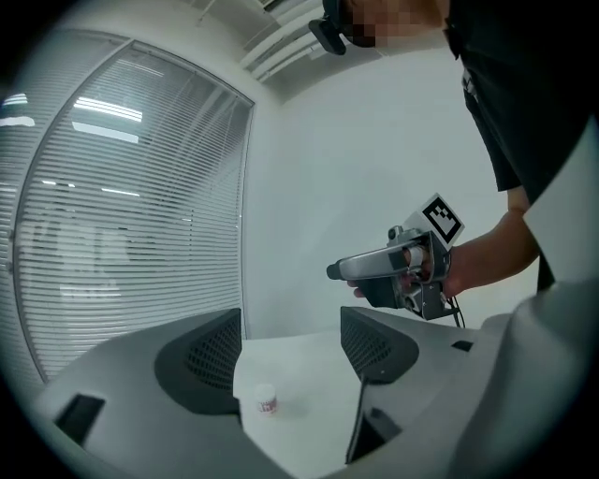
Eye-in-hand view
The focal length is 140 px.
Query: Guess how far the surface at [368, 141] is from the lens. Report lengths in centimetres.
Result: 70.9 centimetres
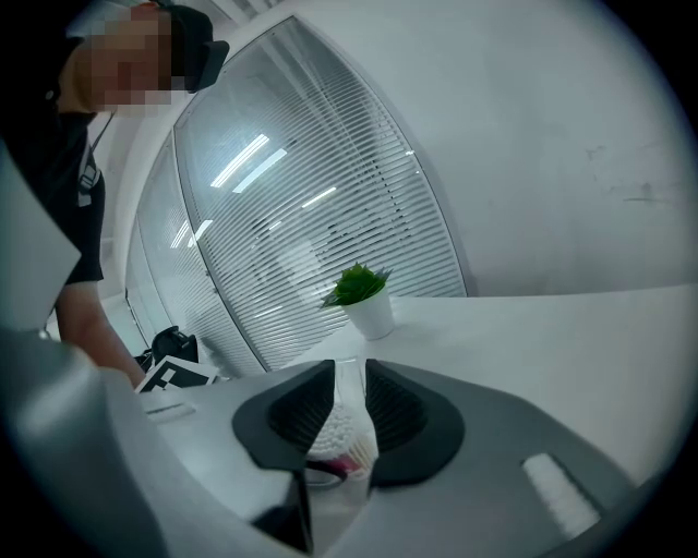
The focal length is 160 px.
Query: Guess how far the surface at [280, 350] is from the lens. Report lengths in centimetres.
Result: 80.2 centimetres
